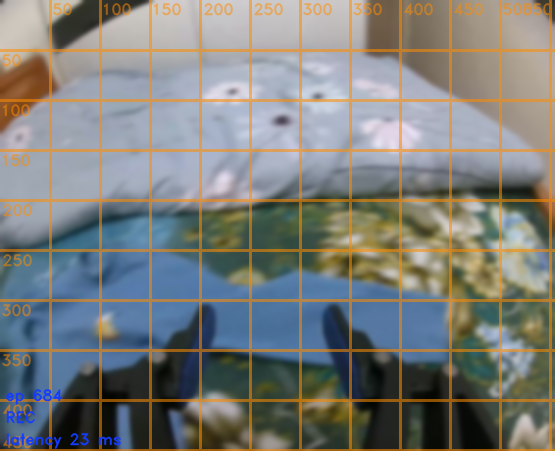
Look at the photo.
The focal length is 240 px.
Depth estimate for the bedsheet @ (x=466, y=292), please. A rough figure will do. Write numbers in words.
twenty-five centimetres
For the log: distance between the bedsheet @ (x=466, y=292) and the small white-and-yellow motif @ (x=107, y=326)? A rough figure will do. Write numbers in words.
forty-nine centimetres
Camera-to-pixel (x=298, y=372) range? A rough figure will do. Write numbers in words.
twenty-two centimetres
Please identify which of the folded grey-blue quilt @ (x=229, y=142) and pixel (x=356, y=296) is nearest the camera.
pixel (x=356, y=296)
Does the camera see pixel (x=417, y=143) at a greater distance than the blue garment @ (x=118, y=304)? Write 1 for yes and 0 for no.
1
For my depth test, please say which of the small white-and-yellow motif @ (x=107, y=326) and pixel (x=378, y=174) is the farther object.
pixel (x=378, y=174)
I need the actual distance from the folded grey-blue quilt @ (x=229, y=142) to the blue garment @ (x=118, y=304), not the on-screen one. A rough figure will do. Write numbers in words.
thirty-two centimetres
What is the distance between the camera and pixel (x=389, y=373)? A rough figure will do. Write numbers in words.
six centimetres
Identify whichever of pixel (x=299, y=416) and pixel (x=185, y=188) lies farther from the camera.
pixel (x=185, y=188)
